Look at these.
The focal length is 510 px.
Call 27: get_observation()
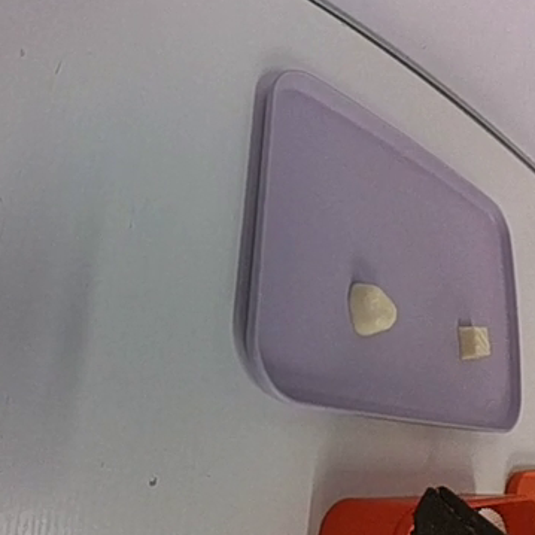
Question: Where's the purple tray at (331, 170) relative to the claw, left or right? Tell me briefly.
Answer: I'm going with right.

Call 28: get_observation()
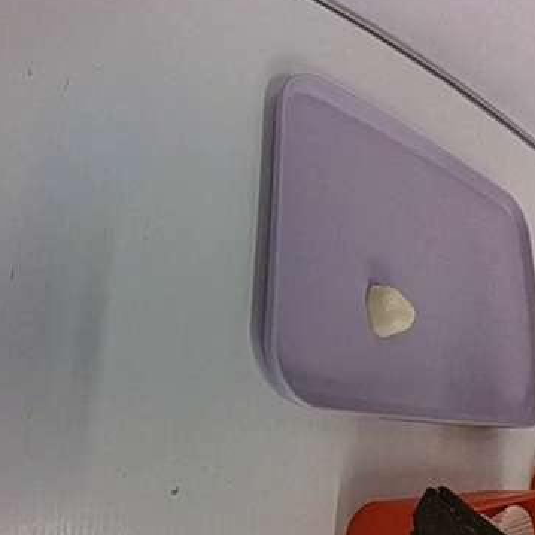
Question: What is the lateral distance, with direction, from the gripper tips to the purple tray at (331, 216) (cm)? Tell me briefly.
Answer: It comes to 8.4cm to the right.

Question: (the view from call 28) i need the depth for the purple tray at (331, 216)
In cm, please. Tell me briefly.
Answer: Estimated at 30.9cm.

